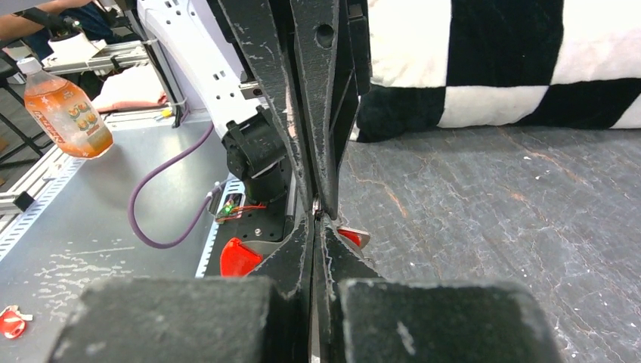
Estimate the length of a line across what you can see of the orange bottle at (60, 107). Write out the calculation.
Actual span: about 10.5 cm
Opposite edges: (39, 125), (82, 90)
Span in pixels = sqrt((82 - 39)^2 + (125 - 90)^2) = 55 px
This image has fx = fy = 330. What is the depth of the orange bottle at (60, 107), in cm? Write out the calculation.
Depth = focal length * actual span / span in pixels = 330 * 10.5 / 55 = 63.0 cm
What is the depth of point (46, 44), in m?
1.124
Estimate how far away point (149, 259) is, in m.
0.475
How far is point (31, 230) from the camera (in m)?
0.552
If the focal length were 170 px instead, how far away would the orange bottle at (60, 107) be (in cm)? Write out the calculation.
Depth = focal length * actual span / span in pixels = 170 * 10.5 / 55 = 32.5 cm
